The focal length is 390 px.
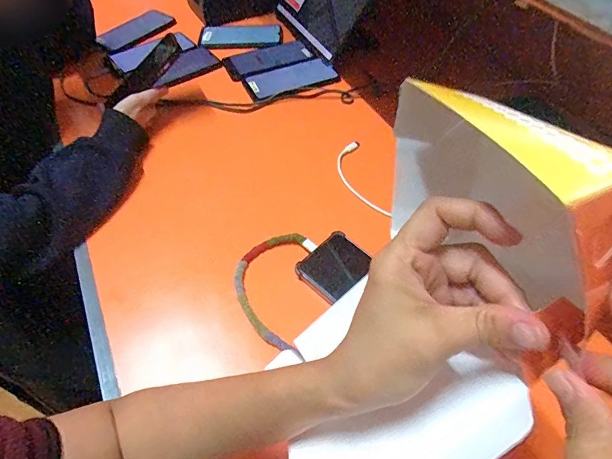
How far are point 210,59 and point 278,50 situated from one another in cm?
13.4

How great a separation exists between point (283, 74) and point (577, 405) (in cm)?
70.7

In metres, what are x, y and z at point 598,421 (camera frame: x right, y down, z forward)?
(0.108, 0.071, 0.145)

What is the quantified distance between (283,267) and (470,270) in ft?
0.994

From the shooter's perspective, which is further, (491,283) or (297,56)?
(297,56)

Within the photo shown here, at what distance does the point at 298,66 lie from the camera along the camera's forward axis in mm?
742

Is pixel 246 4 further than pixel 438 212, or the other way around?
pixel 246 4

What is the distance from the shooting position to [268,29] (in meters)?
0.824

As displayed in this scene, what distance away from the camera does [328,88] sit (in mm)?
674

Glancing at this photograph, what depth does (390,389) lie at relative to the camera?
7.42 inches

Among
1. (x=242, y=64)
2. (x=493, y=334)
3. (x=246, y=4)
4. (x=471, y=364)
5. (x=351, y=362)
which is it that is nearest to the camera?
(x=493, y=334)

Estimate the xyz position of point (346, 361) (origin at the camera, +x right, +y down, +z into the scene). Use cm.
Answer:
(2.1, 6.7, 19.8)

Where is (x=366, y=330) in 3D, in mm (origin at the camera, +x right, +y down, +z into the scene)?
(31, 51, 197)

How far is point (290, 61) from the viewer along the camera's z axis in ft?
2.431

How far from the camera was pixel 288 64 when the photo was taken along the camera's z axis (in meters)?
0.738

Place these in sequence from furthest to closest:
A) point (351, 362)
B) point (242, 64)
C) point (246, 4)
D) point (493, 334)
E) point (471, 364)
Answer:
point (246, 4)
point (242, 64)
point (471, 364)
point (351, 362)
point (493, 334)

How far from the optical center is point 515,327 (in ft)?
0.561

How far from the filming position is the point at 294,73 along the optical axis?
74.7cm

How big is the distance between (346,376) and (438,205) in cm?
9.7

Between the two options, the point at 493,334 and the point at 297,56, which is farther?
the point at 297,56

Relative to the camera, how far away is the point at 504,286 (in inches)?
7.46

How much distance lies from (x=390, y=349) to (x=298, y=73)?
0.667m

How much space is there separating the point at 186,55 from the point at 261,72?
0.471 ft
